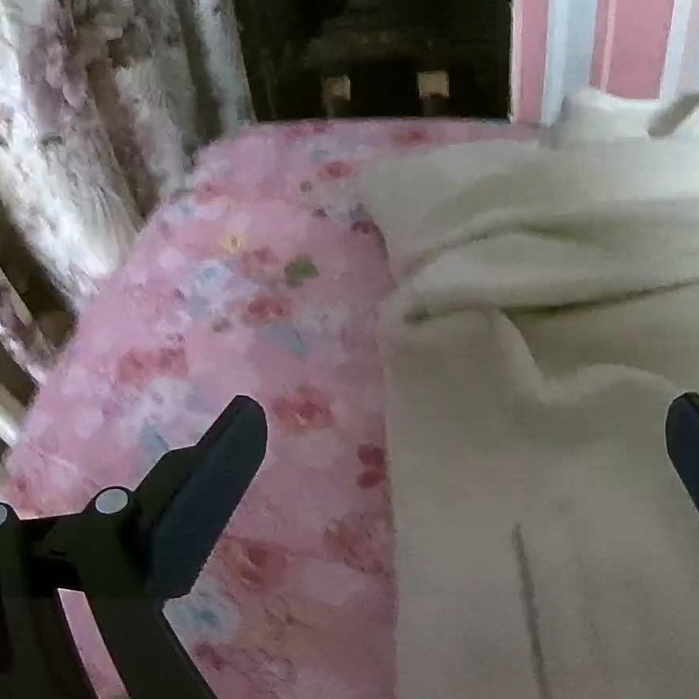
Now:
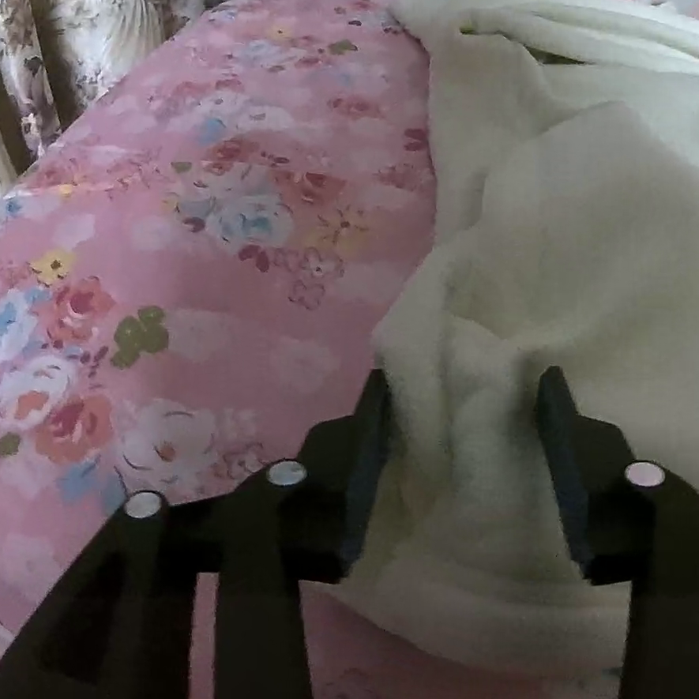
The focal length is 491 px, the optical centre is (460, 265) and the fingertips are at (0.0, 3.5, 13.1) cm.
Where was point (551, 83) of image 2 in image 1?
[541, 362]
